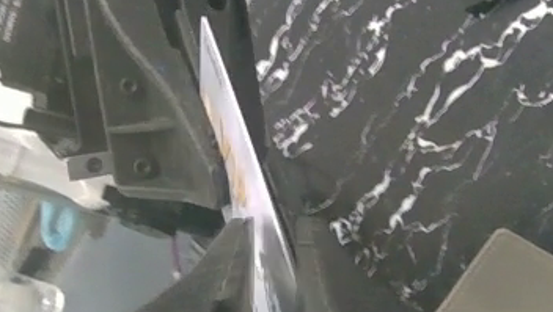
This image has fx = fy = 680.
Operator: Estimate the camera's range to the spot at pixel x=549, y=229.
(A) 163.5 centimetres
(B) 80.4 centimetres
(C) 332.6 centimetres
(D) 39.5 centimetres
Robot: (D) 39.5 centimetres
Operator: Need to know the nearer one: the spot at pixel x=538, y=119 or the spot at pixel x=2, y=33.
(A) the spot at pixel x=2, y=33
(B) the spot at pixel x=538, y=119
Robot: (A) the spot at pixel x=2, y=33
Operator: I want to know how far the spot at pixel x=16, y=272 is from the camera.
(A) 76.3 centimetres
(B) 115.9 centimetres
Robot: (B) 115.9 centimetres
Operator: how much farther is the spot at pixel x=201, y=224 compared to the spot at pixel x=27, y=2
(A) 92.7 centimetres
(B) 56.0 centimetres
(C) 33.8 centimetres
Robot: (C) 33.8 centimetres
Operator: How far does the spot at pixel x=457, y=203 lie from the point of view of this shot?
(A) 45.8 centimetres
(B) 22.2 centimetres
Robot: (A) 45.8 centimetres
Operator: Length of the straight line joining the spot at pixel x=549, y=229 and the spot at pixel x=201, y=224?
(A) 51.2 centimetres
(B) 34.0 centimetres
Robot: (B) 34.0 centimetres
